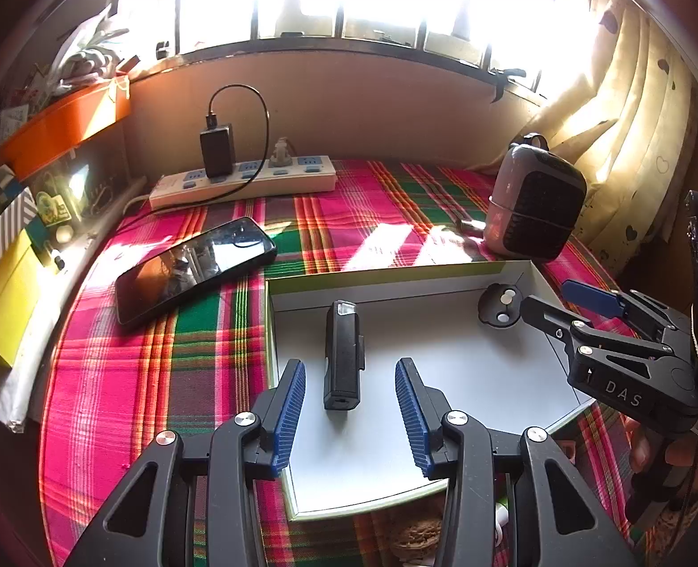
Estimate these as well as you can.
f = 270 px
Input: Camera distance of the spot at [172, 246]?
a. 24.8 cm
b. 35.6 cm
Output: a.
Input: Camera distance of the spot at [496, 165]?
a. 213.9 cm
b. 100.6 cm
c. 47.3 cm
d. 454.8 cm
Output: c.
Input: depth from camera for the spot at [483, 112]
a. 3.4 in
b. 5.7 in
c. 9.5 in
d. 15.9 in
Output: d.
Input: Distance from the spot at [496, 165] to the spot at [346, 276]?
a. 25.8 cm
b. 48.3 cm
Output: b.
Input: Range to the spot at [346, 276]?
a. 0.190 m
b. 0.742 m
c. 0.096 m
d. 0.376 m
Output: a.
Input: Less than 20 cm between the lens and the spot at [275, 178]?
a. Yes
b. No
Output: b.
